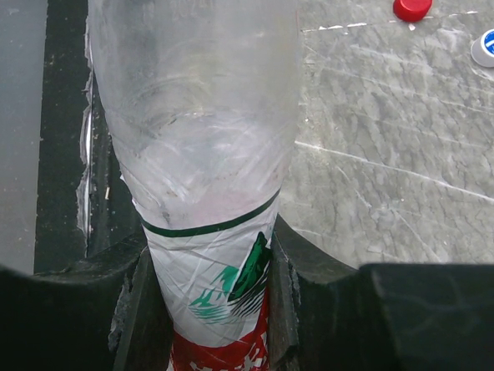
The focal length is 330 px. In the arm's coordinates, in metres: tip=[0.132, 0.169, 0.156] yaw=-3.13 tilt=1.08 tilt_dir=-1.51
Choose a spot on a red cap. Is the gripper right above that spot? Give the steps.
Red cap: at (413, 2)
Spot straight below the gripper: (221, 209)
Error right in the picture: about 0.159 m
Error up in the picture: about 0.201 m
Picture right, in the arm's axes = (cos(yaw), sin(yaw)) = (cos(-3.13), sin(-3.13)) = (-1.000, -0.012)
Picture up, in the arm's axes = (-sin(yaw), cos(yaw)) = (0.012, -1.000)
Move = error right * picture right + error up * picture up = 0.159 * (-1.000, -0.012) + 0.201 * (0.012, -1.000) = (-0.157, -0.203) m
Goal = tip + move = (0.132, 0.169) + (-0.157, -0.203) = (-0.025, -0.034) m
Distance to move = sqrt((-0.157)^2 + (-0.203)^2) = 0.257 m
Lined up (within 0.02 m)? 0.257 >= 0.02, so no
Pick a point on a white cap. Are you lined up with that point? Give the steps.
White cap: at (481, 51)
Spot straight below the gripper: (221, 209)
Error right in the picture: about 0.212 m
Error up in the picture: about 0.149 m
Picture right, in the arm's axes = (cos(yaw), sin(yaw)) = (cos(-3.13), sin(-3.13)) = (-1.000, -0.012)
Picture up, in the arm's axes = (-sin(yaw), cos(yaw)) = (0.012, -1.000)
Move = error right * picture right + error up * picture up = 0.212 * (-1.000, -0.012) + 0.149 * (0.012, -1.000) = (-0.210, -0.152) m
Goal = tip + move = (0.132, 0.169) + (-0.210, -0.152) = (-0.078, 0.017) m
Distance to move = sqrt((-0.210)^2 + (-0.152)^2) = 0.259 m
Lined up (within 0.02 m)? 0.259 >= 0.02, so no
